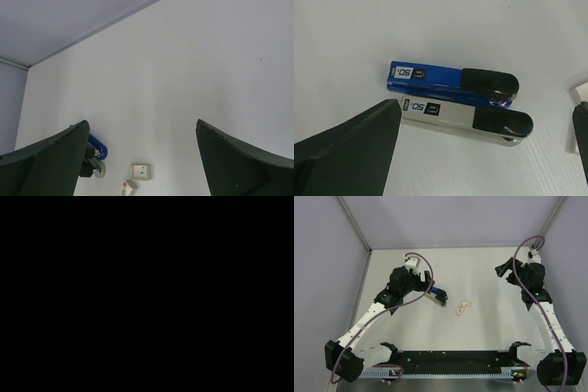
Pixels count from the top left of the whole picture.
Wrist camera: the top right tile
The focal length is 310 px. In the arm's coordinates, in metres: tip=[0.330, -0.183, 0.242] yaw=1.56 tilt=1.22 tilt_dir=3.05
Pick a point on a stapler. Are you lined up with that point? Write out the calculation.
Stapler: pixel (432, 75)
Spot straight below the gripper: (448, 149)
Error right in the image ≈ -0.025 m
Error up in the image ≈ 0.074 m
Image right, in the arm's axes = (cos(yaw), sin(yaw)) = (cos(1.56), sin(1.56)) = (0.011, 1.000)
Image up, in the arm's axes = (-sin(yaw), cos(yaw)) = (-1.000, 0.011)
Move = error right × image right + error up × image up = -0.025 × (0.011, 1.000) + 0.074 × (-1.000, 0.011) = (-0.074, -0.024) m
Goal = tip + move = (0.330, -0.183) + (-0.074, -0.024) = (0.256, -0.207) m
Length of the move = √((-0.074)² + (-0.024)²) = 0.078 m
Lined up (within 0.02 m)? 0.078 ≥ 0.02, so no
